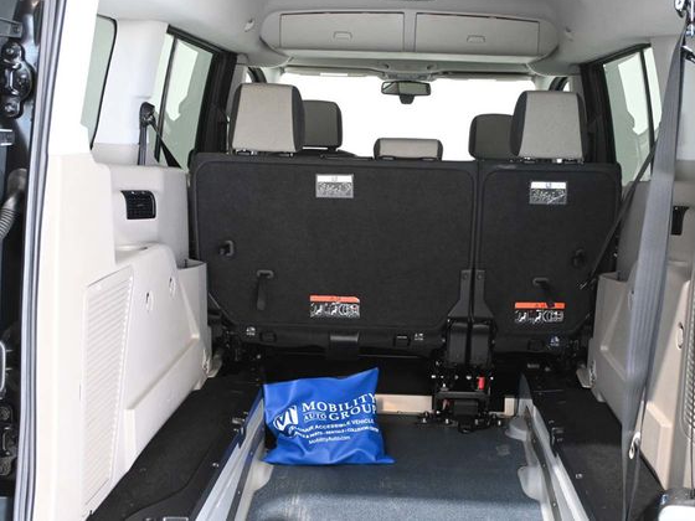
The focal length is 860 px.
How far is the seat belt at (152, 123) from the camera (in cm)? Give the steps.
Opposite edges: (144, 101), (144, 165)
Physical size ≈ 17.0 cm
Size in pixels = 165 - 101 = 64 px
Distance from the camera = focal length * physical size / size in pixels = 860 * 17.0 / 64 = 228.4 cm
